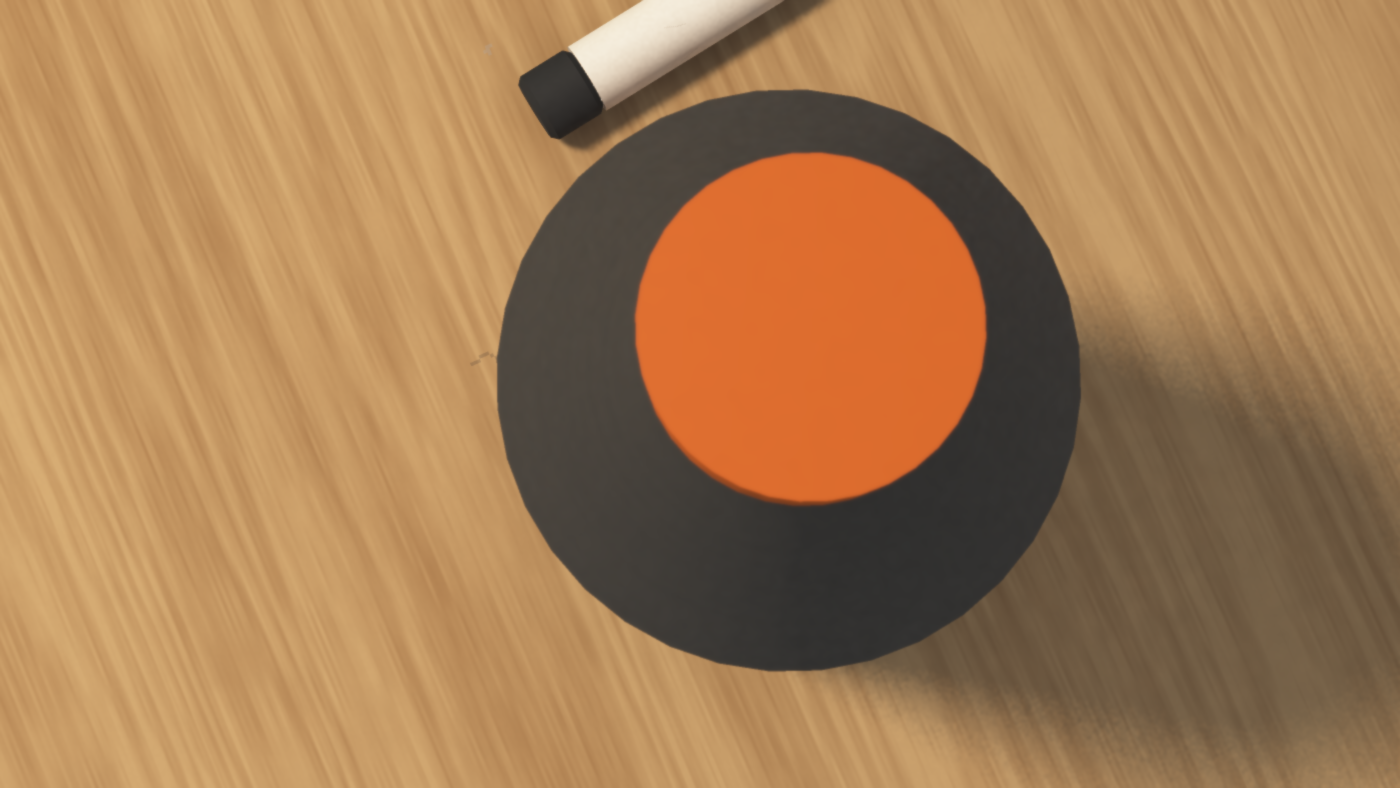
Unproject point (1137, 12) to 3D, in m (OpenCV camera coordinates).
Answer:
(0.072, -0.063, 0.362)

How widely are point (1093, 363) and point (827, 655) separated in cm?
13.7

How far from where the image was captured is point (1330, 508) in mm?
355

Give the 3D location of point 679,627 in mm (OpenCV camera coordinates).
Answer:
(-2, 25, 233)

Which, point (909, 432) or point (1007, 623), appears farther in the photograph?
point (1007, 623)

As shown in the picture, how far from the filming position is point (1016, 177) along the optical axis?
1.180 ft

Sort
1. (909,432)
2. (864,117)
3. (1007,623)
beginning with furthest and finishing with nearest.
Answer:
(1007,623) > (864,117) > (909,432)

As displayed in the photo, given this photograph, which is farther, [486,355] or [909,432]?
[486,355]

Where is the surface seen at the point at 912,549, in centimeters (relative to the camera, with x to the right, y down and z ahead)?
(2.1, 1.6, 22.1)

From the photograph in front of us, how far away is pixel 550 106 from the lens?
349 millimetres

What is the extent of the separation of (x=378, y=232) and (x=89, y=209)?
47mm

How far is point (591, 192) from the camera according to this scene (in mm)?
236

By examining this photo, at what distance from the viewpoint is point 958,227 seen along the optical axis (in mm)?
222

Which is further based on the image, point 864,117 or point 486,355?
point 486,355

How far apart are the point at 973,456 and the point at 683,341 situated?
42 mm

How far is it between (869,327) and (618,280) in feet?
0.123

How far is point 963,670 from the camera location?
35.3cm

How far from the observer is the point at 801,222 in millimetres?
189

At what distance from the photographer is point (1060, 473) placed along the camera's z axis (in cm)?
23.7

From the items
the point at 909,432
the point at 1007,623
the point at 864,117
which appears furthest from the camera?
the point at 1007,623

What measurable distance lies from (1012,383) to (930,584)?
23mm

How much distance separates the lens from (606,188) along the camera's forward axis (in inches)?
9.20

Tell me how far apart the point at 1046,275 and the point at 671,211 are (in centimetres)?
4.4
